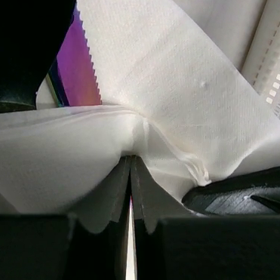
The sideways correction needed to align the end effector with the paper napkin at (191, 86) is 3.4 cm to the right.
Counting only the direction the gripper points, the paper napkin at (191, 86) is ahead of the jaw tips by 2.2 cm.
